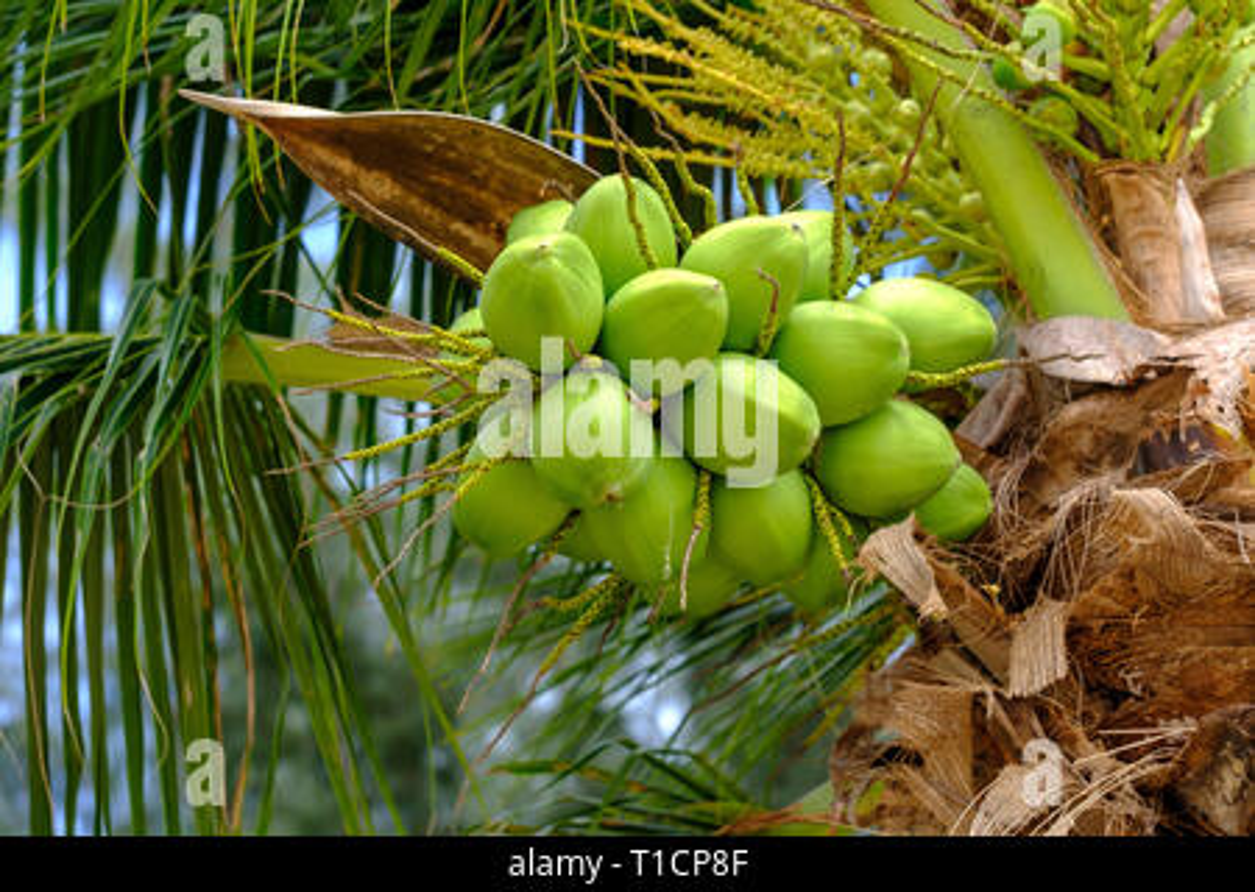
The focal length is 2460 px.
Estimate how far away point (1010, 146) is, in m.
3.921
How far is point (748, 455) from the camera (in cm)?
329.0
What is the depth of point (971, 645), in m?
3.666
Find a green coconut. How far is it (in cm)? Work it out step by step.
Location: (743, 419)
Endpoints: (665, 411), (821, 427)
Size in pixels = sqrt((821 - 665)^2 + (427 - 411)^2) = 157 px
Real size ≈ 20.9 cm
Distance = focal length * real size / size in pixels = 2460 * 20.9 / 157 = 327.5 cm
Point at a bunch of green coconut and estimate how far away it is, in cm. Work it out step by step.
Location: (732, 377)
Endpoints: (453, 327), (955, 444)
Size in pixels = sqrt((955 - 453)^2 + (444 - 327)^2) = 515 px
Real size ≈ 70.6 cm
Distance = focal length * real size / size in pixels = 2460 * 70.6 / 515 = 337.2 cm
